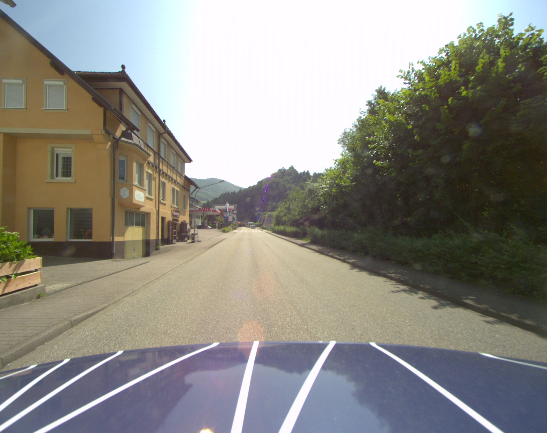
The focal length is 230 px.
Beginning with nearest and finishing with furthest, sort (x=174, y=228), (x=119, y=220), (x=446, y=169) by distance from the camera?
1. (x=446, y=169)
2. (x=119, y=220)
3. (x=174, y=228)

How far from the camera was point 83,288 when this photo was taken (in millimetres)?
5587

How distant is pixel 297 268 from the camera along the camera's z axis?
915cm

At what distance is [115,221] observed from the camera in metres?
10.5

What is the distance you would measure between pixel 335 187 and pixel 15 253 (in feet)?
53.9

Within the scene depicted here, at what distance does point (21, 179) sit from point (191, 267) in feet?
29.6

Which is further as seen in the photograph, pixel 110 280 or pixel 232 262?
pixel 232 262

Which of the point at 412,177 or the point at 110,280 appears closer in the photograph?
the point at 110,280

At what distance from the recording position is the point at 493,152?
6.89 metres

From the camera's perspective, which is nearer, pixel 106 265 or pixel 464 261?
pixel 464 261

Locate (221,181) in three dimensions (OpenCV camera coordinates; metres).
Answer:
(-6.87, -4.43, 29.13)

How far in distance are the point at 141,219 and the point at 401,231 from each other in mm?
15615

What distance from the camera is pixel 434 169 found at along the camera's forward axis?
28.7 feet

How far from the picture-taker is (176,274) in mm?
7835

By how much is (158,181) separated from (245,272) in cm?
1181

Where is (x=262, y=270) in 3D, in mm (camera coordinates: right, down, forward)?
(-455, 2029, 8361)

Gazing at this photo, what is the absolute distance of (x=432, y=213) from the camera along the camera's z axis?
11.2m

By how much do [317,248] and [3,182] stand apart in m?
17.1

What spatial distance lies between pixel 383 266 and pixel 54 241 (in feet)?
47.8

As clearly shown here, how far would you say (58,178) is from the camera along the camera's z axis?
10233 millimetres

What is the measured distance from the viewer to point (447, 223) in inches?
384

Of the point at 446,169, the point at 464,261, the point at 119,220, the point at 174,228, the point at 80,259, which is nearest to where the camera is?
the point at 464,261

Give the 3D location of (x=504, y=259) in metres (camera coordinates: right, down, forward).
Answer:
(5.19, 1.00, 5.52)
